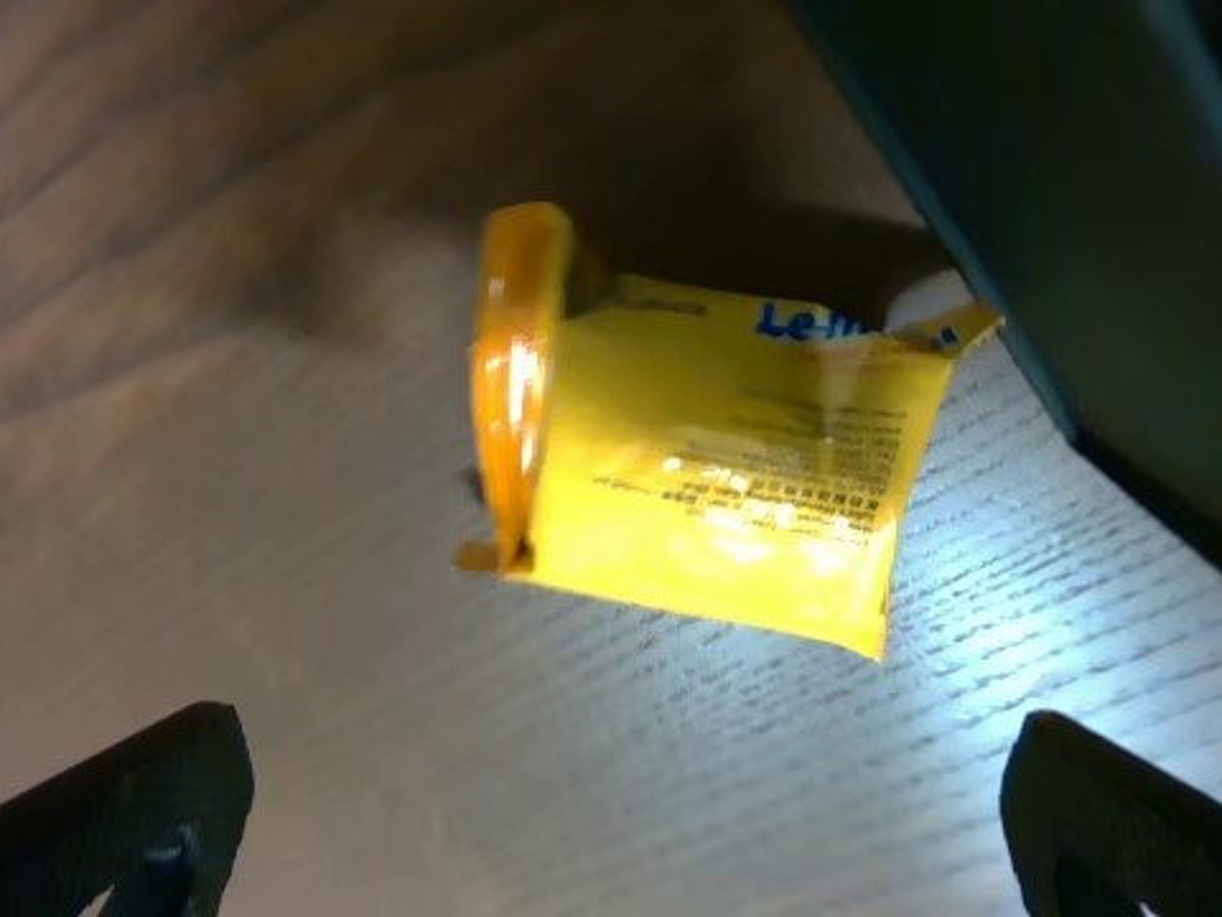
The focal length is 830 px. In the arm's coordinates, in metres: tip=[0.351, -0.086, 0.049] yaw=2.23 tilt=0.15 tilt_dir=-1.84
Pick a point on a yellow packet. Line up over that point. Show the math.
Yellow packet: at (701, 419)
Going straight down, the gripper lands at: (635, 602)
Offset right in the picture: about 0.009 m
Offset up in the picture: about 0.031 m
Picture right, in the arm's axes = (cos(yaw), sin(yaw)) = (cos(2.23), sin(2.23)) = (-0.612, 0.790)
Picture up, in the arm's axes = (-sin(yaw), cos(yaw)) = (-0.790, -0.612)
Move = offset right * picture right + offset up * picture up = 0.009 * (-0.612, 0.790) + 0.031 * (-0.790, -0.612) = (-0.030, -0.012) m
New position = tip + move = (0.351, -0.086) + (-0.030, -0.012) = (0.321, -0.098) m
Distance to move = sqrt((-0.030)^2 + (-0.012)^2) = 0.032 m
Lined up already (within 0.02 m)? 0.032 >= 0.02, so no
